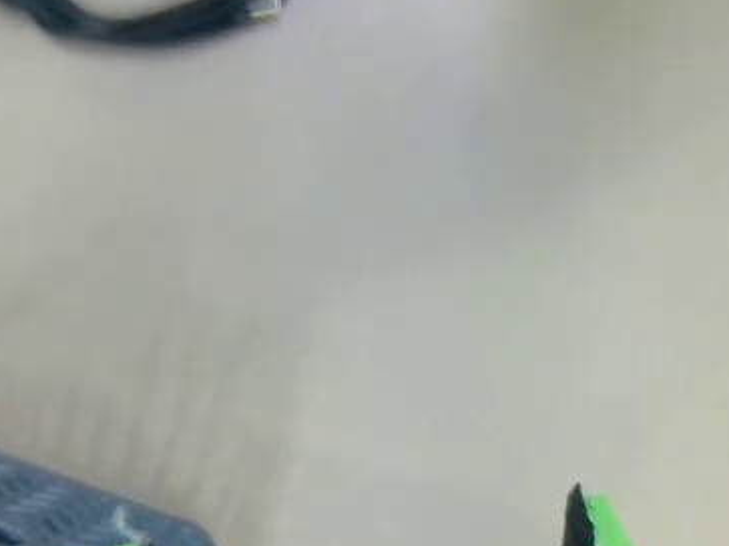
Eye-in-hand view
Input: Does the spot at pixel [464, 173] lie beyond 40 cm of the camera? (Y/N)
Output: N.
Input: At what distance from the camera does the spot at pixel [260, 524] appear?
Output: 30.6 cm.
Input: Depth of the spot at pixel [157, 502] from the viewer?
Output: 30.9 cm.
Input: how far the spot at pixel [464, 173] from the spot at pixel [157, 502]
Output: 19.9 cm.
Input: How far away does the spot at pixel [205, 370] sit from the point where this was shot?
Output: 30.9 cm.
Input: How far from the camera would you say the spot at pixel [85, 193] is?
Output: 31.4 cm.
